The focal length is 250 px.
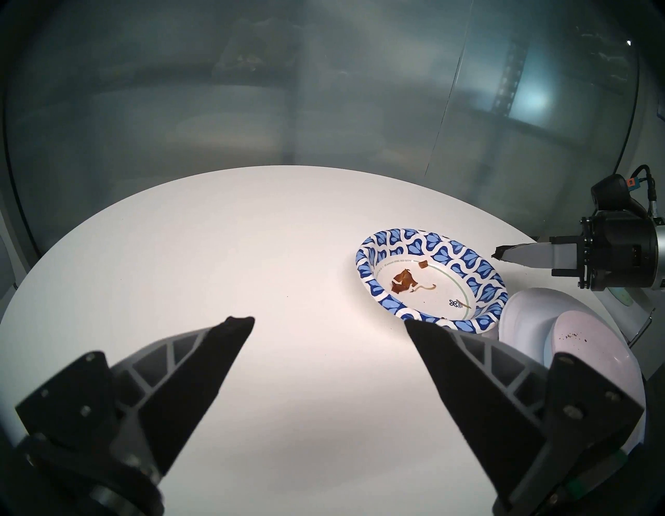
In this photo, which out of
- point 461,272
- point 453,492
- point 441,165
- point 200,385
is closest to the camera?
point 200,385

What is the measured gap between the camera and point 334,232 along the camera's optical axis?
0.41 meters

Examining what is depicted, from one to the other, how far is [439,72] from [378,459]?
0.87 meters

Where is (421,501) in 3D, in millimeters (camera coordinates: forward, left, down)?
(146, -64, 173)

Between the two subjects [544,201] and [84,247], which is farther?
[544,201]

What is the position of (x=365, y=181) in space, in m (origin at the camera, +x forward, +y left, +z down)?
(0.620, -0.086, -0.186)

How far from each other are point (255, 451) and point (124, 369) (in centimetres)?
14.4

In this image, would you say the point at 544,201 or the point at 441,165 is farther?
the point at 544,201

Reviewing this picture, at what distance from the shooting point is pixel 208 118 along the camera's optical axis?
1.991ft

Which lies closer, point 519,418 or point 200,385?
point 519,418

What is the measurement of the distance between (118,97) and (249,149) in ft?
1.20

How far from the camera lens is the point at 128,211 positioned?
382 millimetres

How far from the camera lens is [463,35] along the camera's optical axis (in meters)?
0.58

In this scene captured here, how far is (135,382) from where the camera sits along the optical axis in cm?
6.0

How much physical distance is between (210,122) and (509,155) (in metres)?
1.02

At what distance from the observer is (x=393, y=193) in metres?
0.58

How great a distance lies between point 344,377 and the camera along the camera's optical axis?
0.723 feet

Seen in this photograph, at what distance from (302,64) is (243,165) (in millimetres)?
311

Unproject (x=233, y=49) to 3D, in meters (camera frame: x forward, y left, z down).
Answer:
(0.520, 0.232, -0.488)

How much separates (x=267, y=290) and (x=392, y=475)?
21.3 centimetres

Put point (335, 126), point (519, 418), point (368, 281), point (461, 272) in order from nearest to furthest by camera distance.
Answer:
point (519, 418) < point (368, 281) < point (461, 272) < point (335, 126)

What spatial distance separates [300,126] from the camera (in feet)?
2.21

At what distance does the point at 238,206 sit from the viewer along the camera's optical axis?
43.8cm
